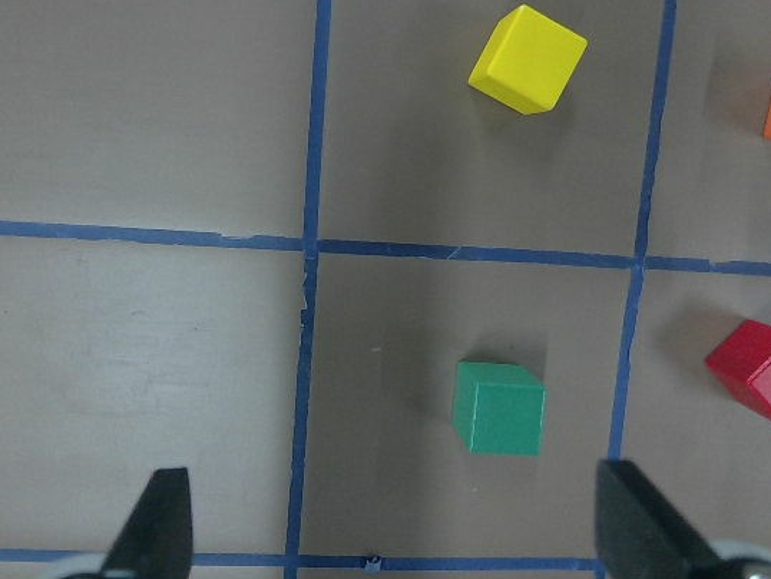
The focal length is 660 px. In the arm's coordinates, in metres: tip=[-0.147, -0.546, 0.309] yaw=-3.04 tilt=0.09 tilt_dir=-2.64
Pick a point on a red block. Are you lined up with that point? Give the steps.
Red block: at (748, 363)
Where the gripper would land: (321, 287)
Offset right in the picture ≈ 0.297 m
Offset up in the picture ≈ -0.057 m
Picture right, in the arm's axes = (cos(yaw), sin(yaw)) = (cos(-3.04), sin(-3.04)) = (-0.995, -0.101)
Picture up, in the arm's axes = (-sin(yaw), cos(yaw)) = (0.101, -0.995)
Move = offset right * picture right + offset up * picture up = 0.297 * (-0.995, -0.101) + (-0.057) * (0.101, -0.995) = (-0.301, 0.027) m
Target = tip + move = (-0.147, -0.546) + (-0.301, 0.027) = (-0.448, -0.519) m
Length of the move = sqrt((-0.301)^2 + 0.027^2) = 0.302 m
Lined up (within 0.02 m)? 0.302 >= 0.02, so no
